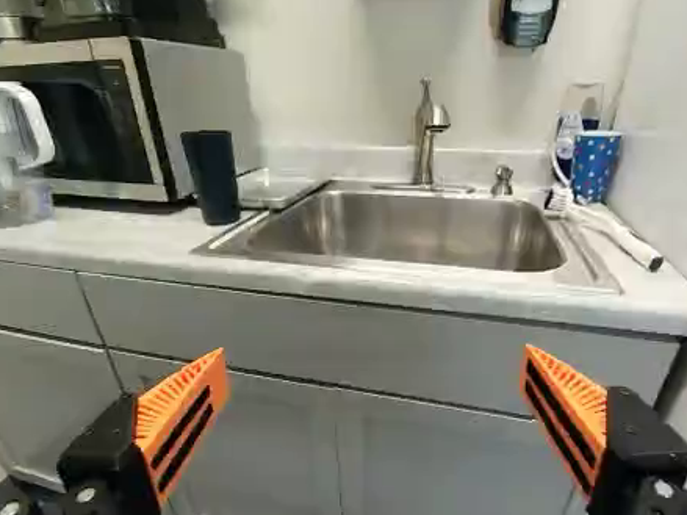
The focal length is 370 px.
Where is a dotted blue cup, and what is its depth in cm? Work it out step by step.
Position in the image: (597, 168)
Edges: (573, 163), (615, 168)
Size in the image = √((615 - 573)² + (168 - 163)²) = 42 px
Actual size ≈ 8.4 cm
Depth = focal length · actual size / size in the image = 370 · 8.4 / 42 = 74.0 cm
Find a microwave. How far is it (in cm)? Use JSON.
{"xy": [194, 102], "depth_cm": 80.2}
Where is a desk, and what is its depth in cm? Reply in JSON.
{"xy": [327, 280], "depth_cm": 52.9}
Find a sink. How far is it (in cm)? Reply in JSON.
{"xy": [406, 229], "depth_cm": 95.2}
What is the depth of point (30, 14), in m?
0.759
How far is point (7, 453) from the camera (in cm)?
104.2
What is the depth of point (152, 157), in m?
0.726
